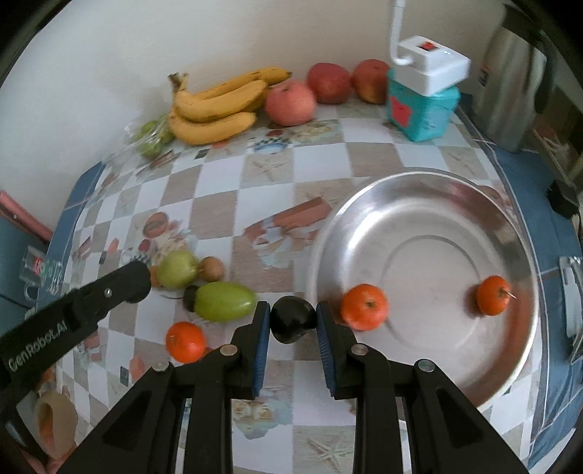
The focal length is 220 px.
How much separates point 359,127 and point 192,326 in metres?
0.316

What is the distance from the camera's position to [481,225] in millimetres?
171

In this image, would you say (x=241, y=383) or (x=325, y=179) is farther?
(x=325, y=179)

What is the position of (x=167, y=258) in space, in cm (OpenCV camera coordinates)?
(-12.6, 0.8, 20.4)

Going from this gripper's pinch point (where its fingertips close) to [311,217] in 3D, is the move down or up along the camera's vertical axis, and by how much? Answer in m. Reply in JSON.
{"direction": "up", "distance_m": 0.071}

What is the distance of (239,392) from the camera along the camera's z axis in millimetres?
64

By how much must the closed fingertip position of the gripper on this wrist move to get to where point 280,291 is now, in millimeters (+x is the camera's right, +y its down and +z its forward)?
(-10, 1, 73)

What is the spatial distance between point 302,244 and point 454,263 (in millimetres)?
154

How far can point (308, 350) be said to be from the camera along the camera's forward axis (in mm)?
176

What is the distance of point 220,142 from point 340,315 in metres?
0.302

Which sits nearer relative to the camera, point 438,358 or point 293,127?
point 438,358

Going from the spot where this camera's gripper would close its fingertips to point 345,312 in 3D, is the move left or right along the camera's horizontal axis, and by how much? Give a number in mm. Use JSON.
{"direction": "right", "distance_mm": 41}

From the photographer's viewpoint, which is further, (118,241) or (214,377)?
(118,241)

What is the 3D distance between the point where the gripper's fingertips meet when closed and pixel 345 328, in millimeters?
43

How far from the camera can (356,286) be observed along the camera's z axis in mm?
168

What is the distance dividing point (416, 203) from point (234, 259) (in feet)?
0.642

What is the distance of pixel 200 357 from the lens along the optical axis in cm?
17.9

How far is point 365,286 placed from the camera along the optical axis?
0.542ft

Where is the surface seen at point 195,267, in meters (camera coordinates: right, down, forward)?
(-0.094, 0.017, 0.208)

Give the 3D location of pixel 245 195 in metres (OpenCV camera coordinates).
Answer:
(-0.052, -0.064, 0.252)

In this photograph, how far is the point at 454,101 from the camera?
172mm

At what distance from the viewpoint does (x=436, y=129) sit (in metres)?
0.218

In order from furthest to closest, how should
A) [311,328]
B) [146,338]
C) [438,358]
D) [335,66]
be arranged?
[335,66], [146,338], [438,358], [311,328]

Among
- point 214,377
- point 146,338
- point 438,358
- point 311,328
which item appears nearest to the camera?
point 214,377

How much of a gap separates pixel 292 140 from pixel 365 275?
20.1cm

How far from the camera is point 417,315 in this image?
16.7 centimetres

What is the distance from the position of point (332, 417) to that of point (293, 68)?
0.502 m
